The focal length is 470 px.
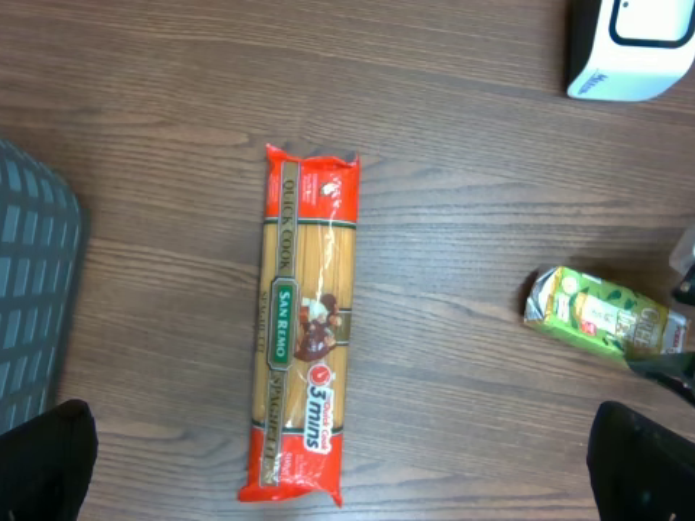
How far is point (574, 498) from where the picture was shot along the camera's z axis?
0.443 meters

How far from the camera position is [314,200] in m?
0.409

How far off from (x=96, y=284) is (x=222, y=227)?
0.129m

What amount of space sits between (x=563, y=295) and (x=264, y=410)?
0.916 ft

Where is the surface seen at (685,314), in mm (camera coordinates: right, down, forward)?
(325, 52, 455)

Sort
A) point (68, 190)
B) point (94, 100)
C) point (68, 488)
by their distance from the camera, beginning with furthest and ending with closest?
1. point (94, 100)
2. point (68, 190)
3. point (68, 488)

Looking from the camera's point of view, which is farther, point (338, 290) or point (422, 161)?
point (422, 161)

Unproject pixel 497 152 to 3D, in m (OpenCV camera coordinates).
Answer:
(0.144, -0.104, 0.456)

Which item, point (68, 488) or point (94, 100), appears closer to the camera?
point (68, 488)

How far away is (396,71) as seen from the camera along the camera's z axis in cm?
45.5

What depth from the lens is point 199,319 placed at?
43.5 cm

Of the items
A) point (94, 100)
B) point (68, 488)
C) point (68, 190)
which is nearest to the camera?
point (68, 488)

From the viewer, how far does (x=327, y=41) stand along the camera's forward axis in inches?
17.86

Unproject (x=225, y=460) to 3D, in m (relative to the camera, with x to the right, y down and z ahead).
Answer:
(-0.113, 0.185, 0.430)

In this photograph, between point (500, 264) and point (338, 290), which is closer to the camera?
point (338, 290)

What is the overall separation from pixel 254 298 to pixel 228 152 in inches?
5.54

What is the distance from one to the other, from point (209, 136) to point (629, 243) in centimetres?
41.6

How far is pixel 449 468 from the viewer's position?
0.439m

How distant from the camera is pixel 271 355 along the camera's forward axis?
0.407 metres

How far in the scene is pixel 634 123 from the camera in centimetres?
46.3

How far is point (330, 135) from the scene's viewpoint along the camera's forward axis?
1.474 ft

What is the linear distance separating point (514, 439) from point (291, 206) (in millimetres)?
300

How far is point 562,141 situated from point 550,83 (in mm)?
58
